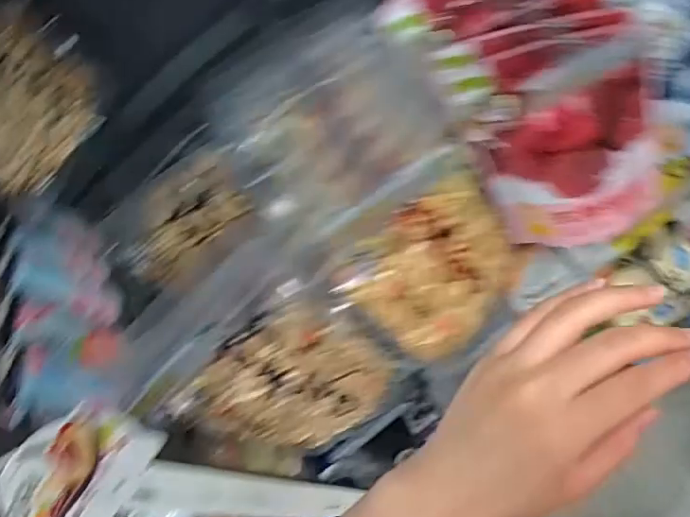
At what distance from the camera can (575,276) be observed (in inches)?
24.59

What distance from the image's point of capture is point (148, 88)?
22.84 inches

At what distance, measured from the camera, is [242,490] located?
498 millimetres

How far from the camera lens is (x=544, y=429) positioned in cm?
21.4

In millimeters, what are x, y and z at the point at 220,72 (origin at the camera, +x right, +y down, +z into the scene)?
(-142, -189, 571)

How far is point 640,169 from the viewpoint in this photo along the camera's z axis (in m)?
0.521

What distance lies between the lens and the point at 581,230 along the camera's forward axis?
0.562m

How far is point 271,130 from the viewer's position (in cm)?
57.2

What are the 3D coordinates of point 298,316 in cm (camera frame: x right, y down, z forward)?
(-3.8, 4.4, 47.4)

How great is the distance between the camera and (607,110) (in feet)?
1.444

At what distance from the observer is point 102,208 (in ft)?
2.007
